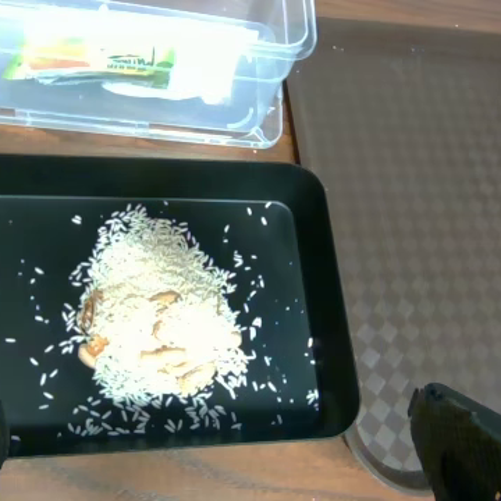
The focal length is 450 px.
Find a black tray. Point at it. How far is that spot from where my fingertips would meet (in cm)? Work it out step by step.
Where the fingertips would meet: pixel (200, 411), depth ≈ 9.5 cm
Black tray: pixel (4, 199), depth ≈ 32.7 cm
Ahead = object depth - fingertip depth = 32.7 - 9.5 = 23.2 cm
Right of the fingertips ≈ -14.4 cm
Down from the fingertips ≈ -7.1 cm
Straight-line distance = √(ahead² + right² + down²) = √(23.2² + (-14.4)² + (-7.1)²) = 28.2 cm
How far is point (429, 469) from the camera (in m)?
0.084
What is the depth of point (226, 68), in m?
0.306
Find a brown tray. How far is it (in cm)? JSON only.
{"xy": [494, 255], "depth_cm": 37.0}
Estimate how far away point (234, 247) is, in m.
0.338
